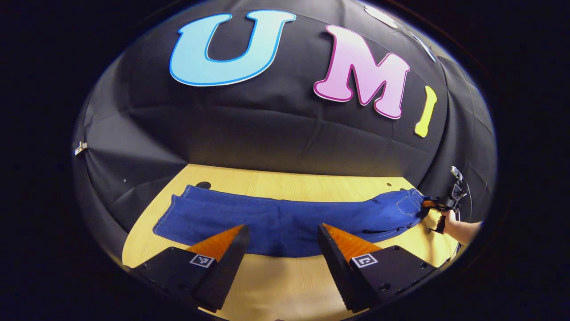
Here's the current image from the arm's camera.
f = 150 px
[request] is the jeans at column 285, row 220 more distant from the lens than the surface at column 328, row 118
[reply] nope
[request] How far into the scene is the surface at column 259, row 228, counting from the camera? Roughly is fine. Answer in a sentence.
[reply] The range from the camera to the surface at column 259, row 228 is 30 centimetres.
[request] What's the range from the camera to the surface at column 383, row 240? Roughly is fine. Answer in a sentence.
[reply] From where the picture was taken, the surface at column 383, row 240 is about 26 centimetres away.
[request] Can you tell me whether the surface at column 203, row 112 or the surface at column 259, row 144 is closer to the camera? Answer in a sentence.
[reply] Depth-wise, of the surface at column 203, row 112 and the surface at column 259, row 144, the nearer is the surface at column 203, row 112.
[request] Can you tell if the surface at column 349, row 131 is closer to the camera than the surface at column 329, row 88?
[reply] nope
